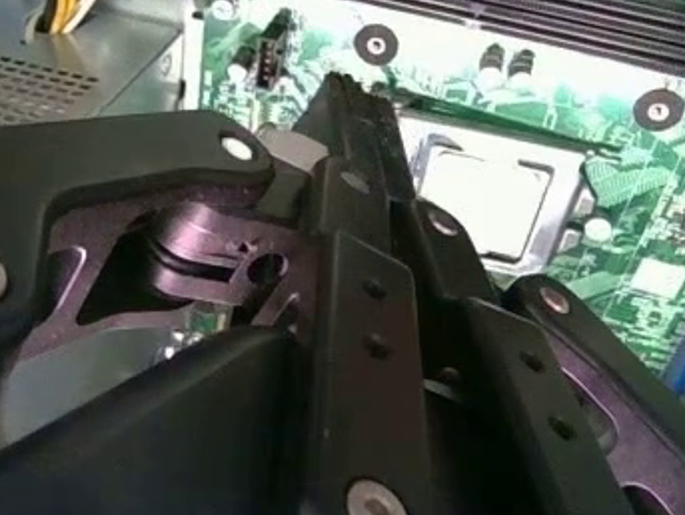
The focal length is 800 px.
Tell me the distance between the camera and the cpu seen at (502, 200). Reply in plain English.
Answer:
The distance from the camera to the cpu seen at (502, 200) is 22.8 centimetres.
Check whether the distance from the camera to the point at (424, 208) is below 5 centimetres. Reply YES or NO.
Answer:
NO.
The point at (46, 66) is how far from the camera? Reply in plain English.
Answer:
The distance from the camera to the point at (46, 66) is 20.2 centimetres.
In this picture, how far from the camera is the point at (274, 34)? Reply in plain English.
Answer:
The point at (274, 34) appears at a camera distance of 20.9 centimetres.
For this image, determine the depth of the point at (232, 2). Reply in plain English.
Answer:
Measured from the camera, the point at (232, 2) is 21.1 centimetres away.
